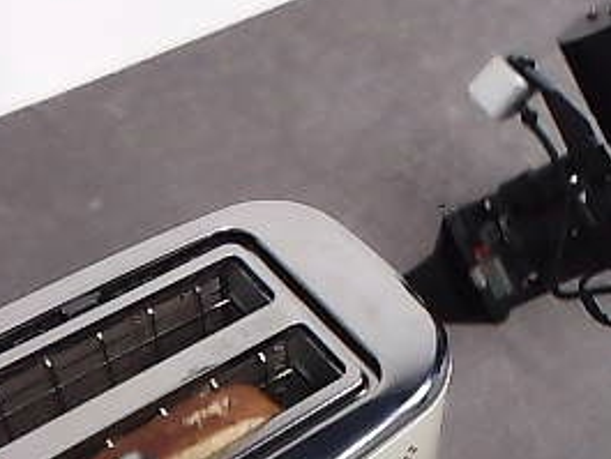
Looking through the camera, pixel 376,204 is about 0.79 metres away.
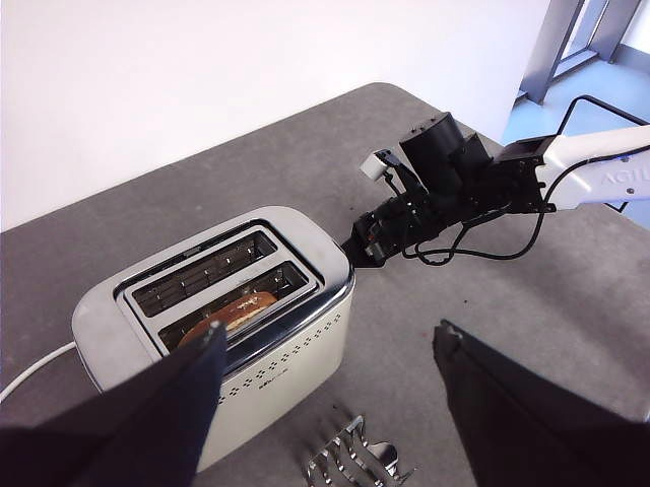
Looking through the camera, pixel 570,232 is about 0.80 metres away.
